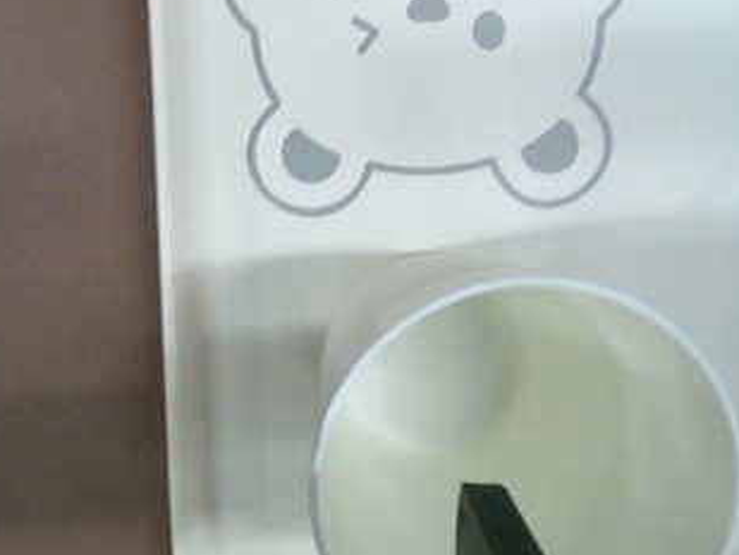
[request] Range to the bear drawing @ (426, 32)?
[A] 152 mm
[B] 236 mm
[reply] B
[request] Please give distance of pixel (565, 221) from the white cup @ (527, 458).
[A] 41 mm
[B] 27 mm
[C] 63 mm
[reply] C
[request] Tell me the distance from the viewpoint to the white cup @ (527, 458).
[A] 172 mm
[B] 575 mm
[C] 257 mm
[D] 384 mm
[reply] C
[request] Find the distance between pixel (565, 221) and the camera.
[A] 156 mm
[B] 61 mm
[C] 250 mm
[D] 98 mm
[reply] C
[request] What's the distance from my viewpoint to pixel (434, 503)?
[A] 116 mm
[B] 253 mm
[C] 53 mm
[reply] B
[request] Does pixel (565, 381) fall at a range of less than 100 mm from the camera?
[A] No
[B] Yes
[reply] A
[request] Estimate the camera's range to pixel (237, 312).
[A] 80 mm
[B] 242 mm
[C] 139 mm
[reply] B
[request] What depth would a depth sensor at the camera report for pixel (529, 209)?
[A] 578 mm
[B] 249 mm
[C] 379 mm
[D] 163 mm
[reply] B
